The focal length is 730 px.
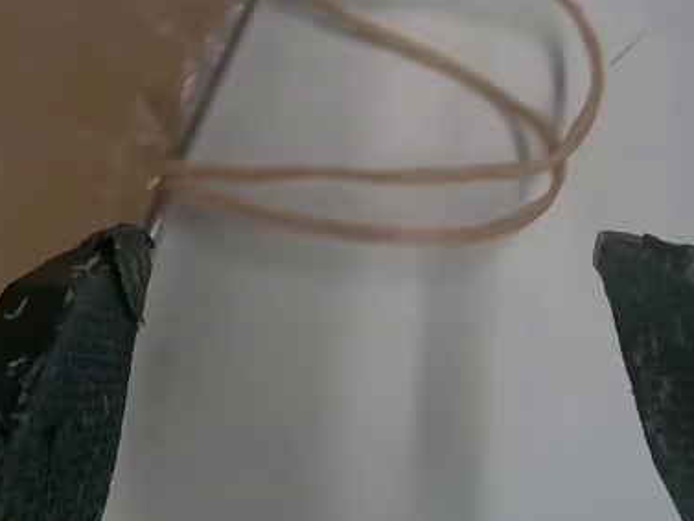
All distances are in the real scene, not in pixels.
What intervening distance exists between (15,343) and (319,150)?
129 millimetres

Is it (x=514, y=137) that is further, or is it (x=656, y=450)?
(x=514, y=137)

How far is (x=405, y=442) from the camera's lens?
0.580 feet

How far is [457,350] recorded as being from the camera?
0.180 metres

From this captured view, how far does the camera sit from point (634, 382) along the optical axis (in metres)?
0.098

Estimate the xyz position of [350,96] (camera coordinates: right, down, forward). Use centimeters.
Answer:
(0.1, -4.4, 19.3)

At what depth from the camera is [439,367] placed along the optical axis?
179 mm

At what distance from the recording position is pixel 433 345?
18.0 centimetres

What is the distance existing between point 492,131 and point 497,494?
88 mm

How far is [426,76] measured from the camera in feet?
0.633

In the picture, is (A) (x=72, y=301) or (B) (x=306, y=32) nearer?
(A) (x=72, y=301)

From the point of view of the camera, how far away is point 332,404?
0.587 ft

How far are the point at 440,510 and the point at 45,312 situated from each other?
0.407 ft

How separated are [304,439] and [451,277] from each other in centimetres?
5.3

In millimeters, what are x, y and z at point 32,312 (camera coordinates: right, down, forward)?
(-32, 5, 74)

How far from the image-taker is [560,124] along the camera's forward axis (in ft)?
0.617

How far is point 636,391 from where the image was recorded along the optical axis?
9.8 centimetres

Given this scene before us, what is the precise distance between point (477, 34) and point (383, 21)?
26mm

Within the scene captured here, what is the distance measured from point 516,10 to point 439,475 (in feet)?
0.401

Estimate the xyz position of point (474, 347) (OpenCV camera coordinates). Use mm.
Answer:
(30, 21, 179)
